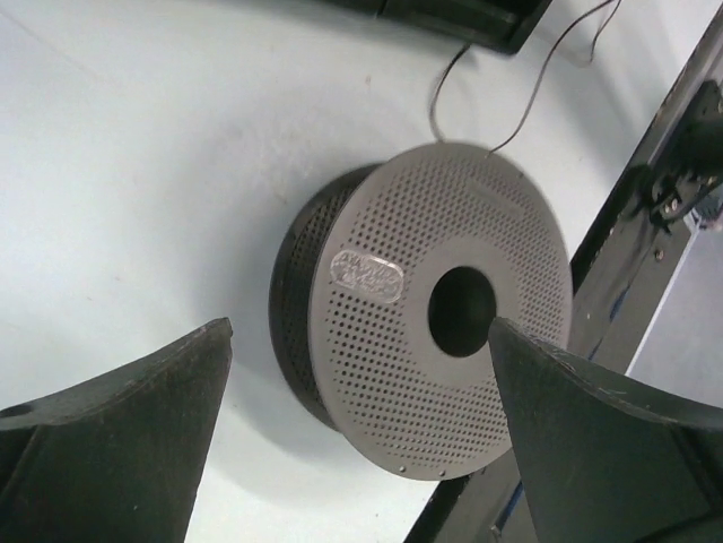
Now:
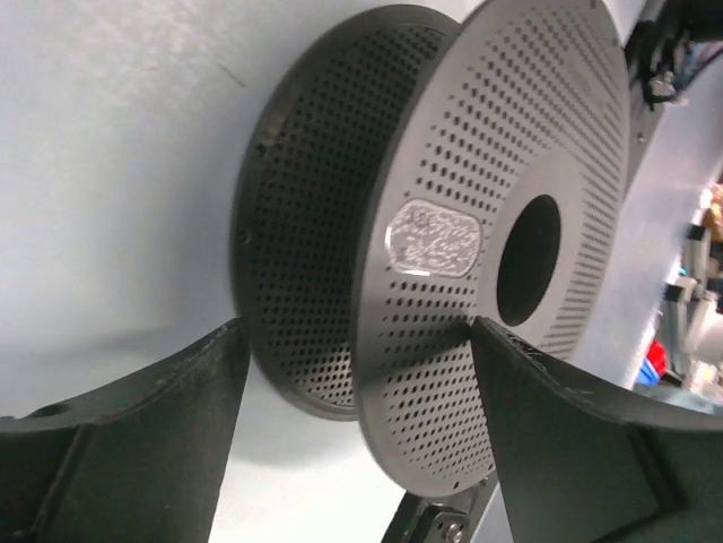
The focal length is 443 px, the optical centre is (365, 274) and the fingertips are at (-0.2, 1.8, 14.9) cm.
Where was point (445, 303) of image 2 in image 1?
[376, 315]
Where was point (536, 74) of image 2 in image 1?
[439, 191]
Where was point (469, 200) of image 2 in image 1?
[390, 256]
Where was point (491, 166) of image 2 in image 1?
[407, 240]
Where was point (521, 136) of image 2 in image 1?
[432, 225]
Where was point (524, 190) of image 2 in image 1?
[444, 259]
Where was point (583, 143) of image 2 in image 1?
[501, 236]
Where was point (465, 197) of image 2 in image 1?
[387, 254]
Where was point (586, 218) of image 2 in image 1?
[523, 291]
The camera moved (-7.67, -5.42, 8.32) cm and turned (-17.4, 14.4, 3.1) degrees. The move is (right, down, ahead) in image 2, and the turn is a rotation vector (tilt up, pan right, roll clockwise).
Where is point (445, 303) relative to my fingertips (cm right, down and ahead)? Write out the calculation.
In image 1: (376, 315)
Lens distortion: small
With the camera's turn undone = (376, 315) rotated by (17.4, -14.4, -3.1) degrees = (260, 180)
Parallax in x = 260 - 445 = -185 px
Pixels from centre = 260 - 365 = -105 px
Depth = (focal length · move right - pixels from centre · move ahead) / parallax = (443 · (-7.67) - (-105) · 8.32) / (-185) = (-3397.81 - (-873.6)) / (-185) = -2524.21 / (-185) = 13.6 cm
Right of the camera = (x - centre x) · depth / focal length = (445 - 365) · 13.6 / 443 = 2.5 cm
Down from the camera = (y - centre y) · depth / focal length = (303 - 274) · 13.6 / 443 = 0.9 cm
From the fingertips = (right, down, depth) - fingertips = (2.5, 0.9, 13.6) - (-0.2, 1.8, 14.9) = (2.7, -0.9, -1.3) cm
Would closing now pinch that exact spot? maybe
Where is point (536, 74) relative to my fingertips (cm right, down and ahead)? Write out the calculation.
In image 1: (439, 191)
Lens distortion: small
With the camera's turn undone = (439, 191) rotated by (17.4, -14.4, -3.1) degrees = (319, 38)
Parallax in x = 319 - 536 = -217 px
Pixels from centre = 319 - 365 = -46 px
Depth = (focal length · move right - pixels from centre · move ahead) / parallax = (443 · (-7.67) - (-46) · 8.32) / (-217) = (-3397.81 - (-382.72)) / (-217) = -3015.09 / (-217) = 13.9 cm
Right of the camera = (x - centre x) · depth / focal length = (536 - 365) · 13.9 / 443 = 5.4 cm
Down from the camera = (y - centre y) · depth / focal length = (74 - 274) · 13.9 / 443 = -6.3 cm
From the fingertips = (right, down, depth) - fingertips = (5.4, -6.3, 13.9) - (-0.2, 1.8, 14.9) = (5.6, -8.1, -1.0) cm
Would closing now pinch that exact spot? no
